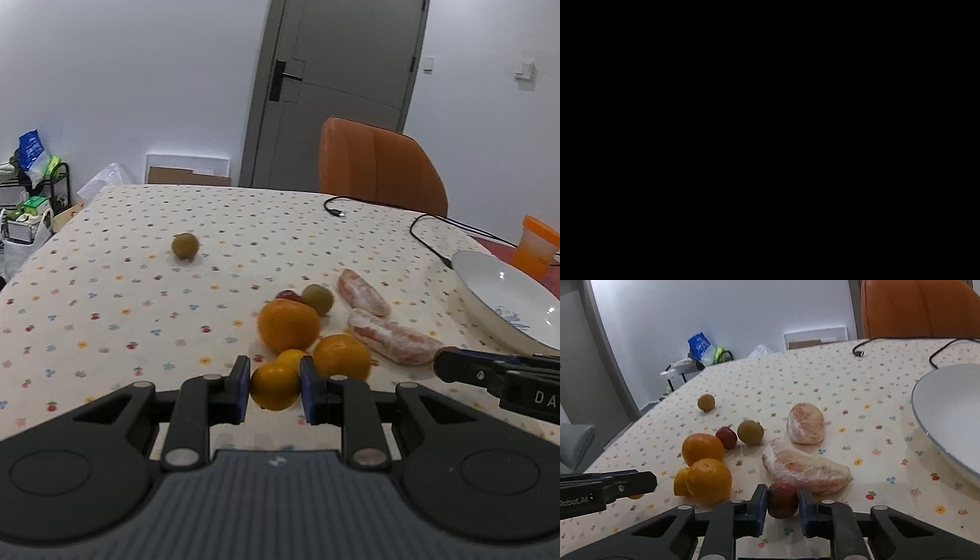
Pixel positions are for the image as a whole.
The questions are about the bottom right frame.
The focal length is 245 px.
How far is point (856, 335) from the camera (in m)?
1.57
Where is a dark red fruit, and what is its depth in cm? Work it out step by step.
Location: (782, 496)
Edges: (783, 482), (783, 519)
Apparent span = 519 - 482 = 37 px
Real span ≈ 2.1 cm
Depth = focal length * real span / apparent span = 245 * 2.1 / 37 = 13.9 cm
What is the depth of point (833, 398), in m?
0.30
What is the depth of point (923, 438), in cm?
20.1
